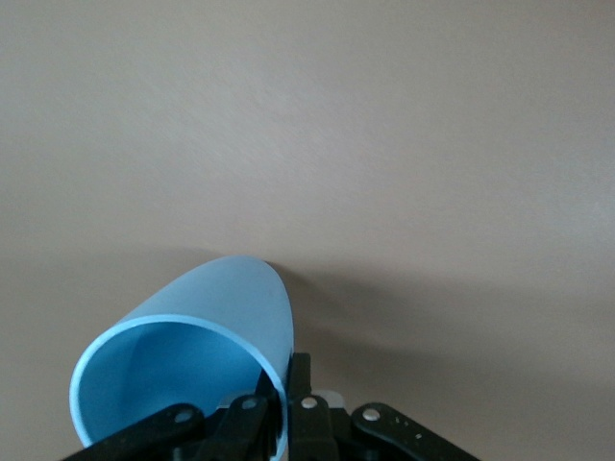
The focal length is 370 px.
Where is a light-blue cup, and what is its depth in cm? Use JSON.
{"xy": [197, 345], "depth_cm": 20.8}
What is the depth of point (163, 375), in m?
0.180
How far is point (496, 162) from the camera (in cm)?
25.0
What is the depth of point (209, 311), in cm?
13.5
